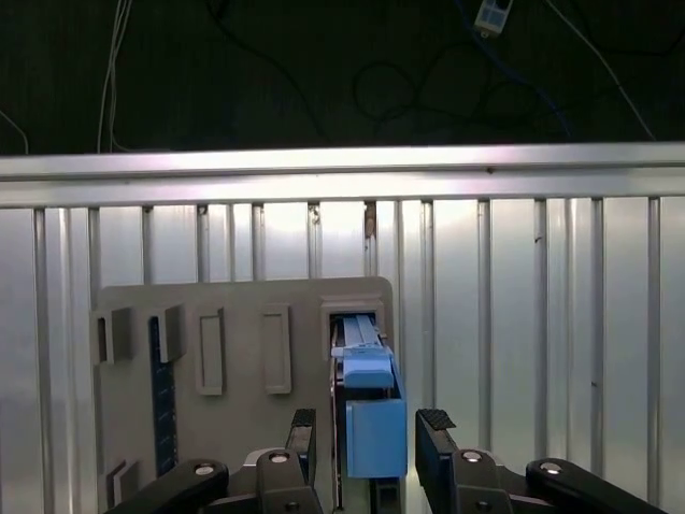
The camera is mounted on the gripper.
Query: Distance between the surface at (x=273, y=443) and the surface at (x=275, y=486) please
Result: Roughly 21.3 cm.
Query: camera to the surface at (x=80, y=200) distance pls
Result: Roughly 30.4 cm.
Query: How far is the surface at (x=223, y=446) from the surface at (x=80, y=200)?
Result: Roughly 20.4 cm.
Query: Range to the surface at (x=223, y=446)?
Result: Roughly 29.6 cm.
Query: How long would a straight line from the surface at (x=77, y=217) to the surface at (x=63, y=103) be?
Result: Roughly 109.8 cm.
